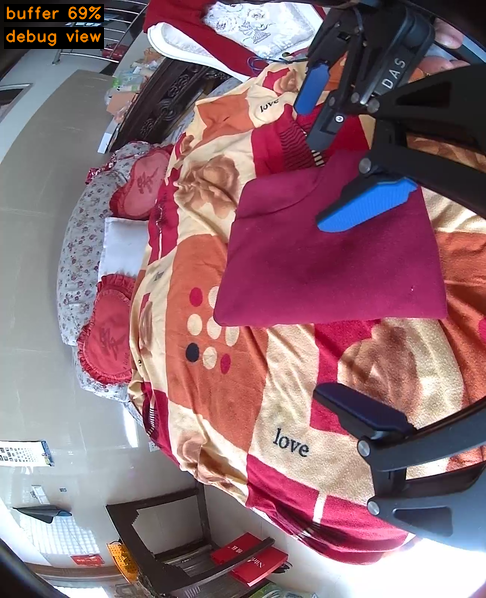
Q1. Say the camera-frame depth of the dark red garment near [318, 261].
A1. around 213mm

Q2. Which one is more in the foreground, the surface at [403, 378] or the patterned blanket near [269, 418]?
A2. the surface at [403, 378]

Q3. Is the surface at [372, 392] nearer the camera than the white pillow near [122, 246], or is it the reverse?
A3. the surface at [372, 392]

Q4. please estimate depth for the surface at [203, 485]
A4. around 1380mm

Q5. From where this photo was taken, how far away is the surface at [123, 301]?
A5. around 752mm

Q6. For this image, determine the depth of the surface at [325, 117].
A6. around 107mm

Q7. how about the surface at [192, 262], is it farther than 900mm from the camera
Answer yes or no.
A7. no

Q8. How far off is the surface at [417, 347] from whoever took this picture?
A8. around 178mm

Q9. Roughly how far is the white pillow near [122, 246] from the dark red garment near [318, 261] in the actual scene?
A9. around 863mm

